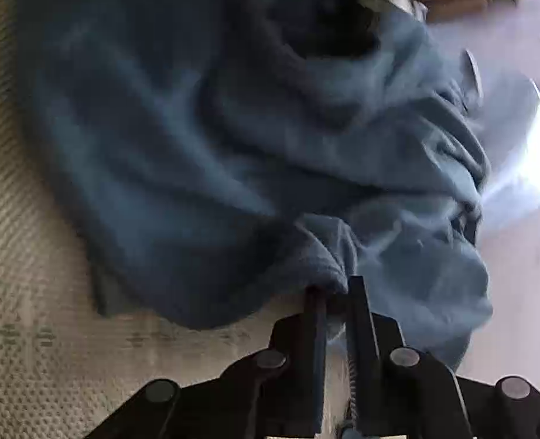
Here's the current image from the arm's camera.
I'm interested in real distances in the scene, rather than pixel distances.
### Quick check: how far is the spot at (512, 278) from the spot at (474, 16)?
1.135 m

### What's the range from the camera to the spot at (505, 368)?
0.943 m

### In this image, is the spot at (475, 33) over 3 m away from the camera? True or false?
false

### Find the depth of the spot at (518, 250).
1.003 m

### The spot at (474, 16) — depth?
1.211 m

### What distance separates the spot at (304, 322) from the camera?
0.097 m

